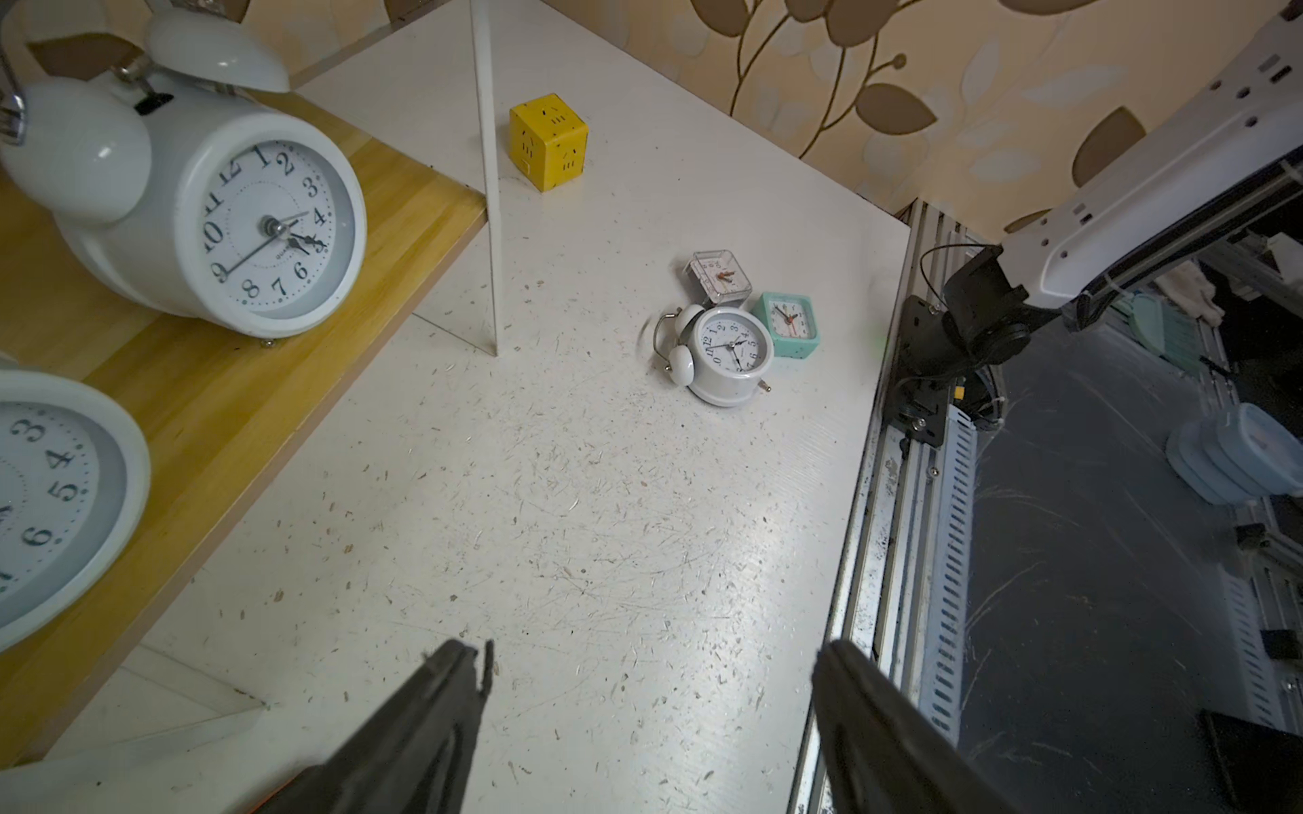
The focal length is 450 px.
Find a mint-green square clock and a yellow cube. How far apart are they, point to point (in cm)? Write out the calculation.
Mint-green square clock: at (784, 312), depth ≈ 49.0 cm
Yellow cube: at (550, 133), depth ≈ 46.0 cm
Offset across the image ≈ 29.7 cm
Depth offset = 49.0 - 46.0 = 3.0 cm
Straight-line distance = sqrt(offset across the image^2 + depth offset^2) = sqrt(29.7^2 + 3.0^2) = 29.9 cm
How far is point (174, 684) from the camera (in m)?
0.266
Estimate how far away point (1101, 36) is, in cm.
51.3
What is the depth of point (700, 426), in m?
0.433
